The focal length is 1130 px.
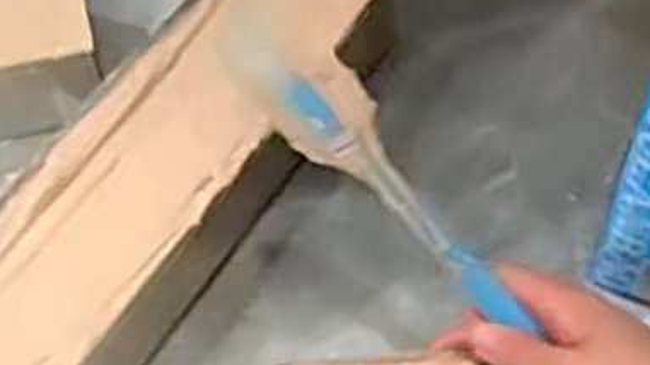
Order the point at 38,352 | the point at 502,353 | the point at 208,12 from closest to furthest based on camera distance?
the point at 502,353
the point at 38,352
the point at 208,12

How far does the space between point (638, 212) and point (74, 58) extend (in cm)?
34.1

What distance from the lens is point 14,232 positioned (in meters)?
0.59

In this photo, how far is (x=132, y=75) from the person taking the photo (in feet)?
2.18

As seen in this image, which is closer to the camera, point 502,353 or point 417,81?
point 502,353

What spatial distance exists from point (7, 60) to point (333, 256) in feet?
0.74

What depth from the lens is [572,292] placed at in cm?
49.2

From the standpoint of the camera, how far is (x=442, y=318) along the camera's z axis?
601 mm

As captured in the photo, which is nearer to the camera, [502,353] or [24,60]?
[502,353]

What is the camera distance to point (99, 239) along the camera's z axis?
59.0 centimetres

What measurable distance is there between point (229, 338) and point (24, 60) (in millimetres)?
207

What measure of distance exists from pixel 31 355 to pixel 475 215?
0.27m

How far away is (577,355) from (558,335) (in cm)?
1.3

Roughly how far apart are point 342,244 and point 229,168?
89 millimetres

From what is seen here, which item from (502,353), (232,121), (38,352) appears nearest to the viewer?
(502,353)

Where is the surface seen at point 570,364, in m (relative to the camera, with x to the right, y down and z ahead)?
(0.105, 0.078, 0.477)

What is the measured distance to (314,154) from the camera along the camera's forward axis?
20.54 inches

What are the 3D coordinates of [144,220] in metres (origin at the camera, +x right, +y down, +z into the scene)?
(-0.095, 0.020, 0.595)

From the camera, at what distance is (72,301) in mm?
569

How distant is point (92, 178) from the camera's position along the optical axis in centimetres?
61.1

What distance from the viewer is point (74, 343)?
1.829 ft

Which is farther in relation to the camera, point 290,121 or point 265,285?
point 265,285

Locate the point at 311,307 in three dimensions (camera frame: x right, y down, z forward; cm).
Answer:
(-0.8, 7.1, 63.4)
